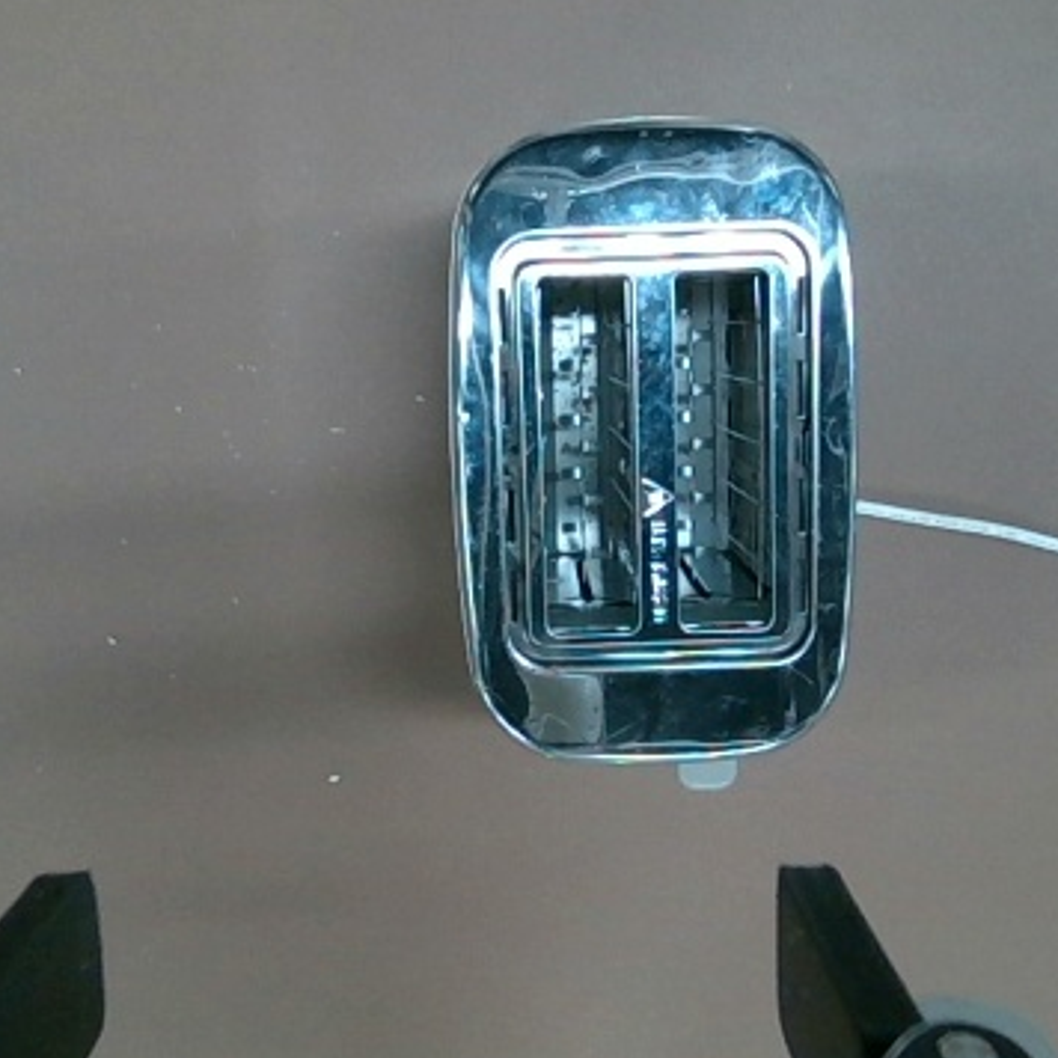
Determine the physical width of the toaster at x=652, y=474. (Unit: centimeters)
Looks like 15 centimeters.
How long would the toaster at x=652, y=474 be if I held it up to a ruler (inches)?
10 inches or so.
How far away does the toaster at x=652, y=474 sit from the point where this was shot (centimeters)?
Roughly 44 centimeters.
